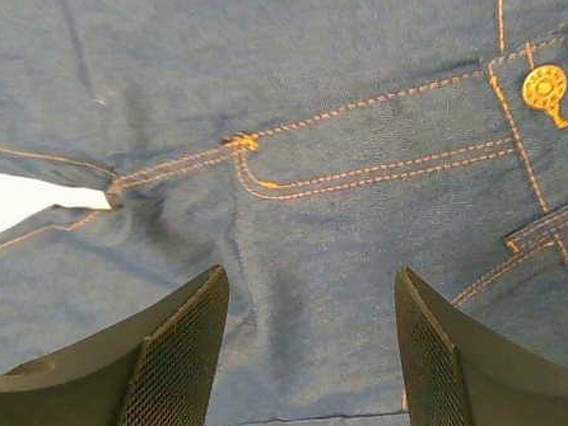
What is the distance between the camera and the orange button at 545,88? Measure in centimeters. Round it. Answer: 23 centimeters
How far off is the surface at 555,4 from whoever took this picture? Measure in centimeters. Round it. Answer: 22 centimeters
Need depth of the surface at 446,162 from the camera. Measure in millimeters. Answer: 256 millimeters
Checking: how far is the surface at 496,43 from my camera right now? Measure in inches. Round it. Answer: 9 inches
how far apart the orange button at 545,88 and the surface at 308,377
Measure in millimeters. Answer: 230 millimeters
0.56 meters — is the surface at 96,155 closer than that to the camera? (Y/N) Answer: Y
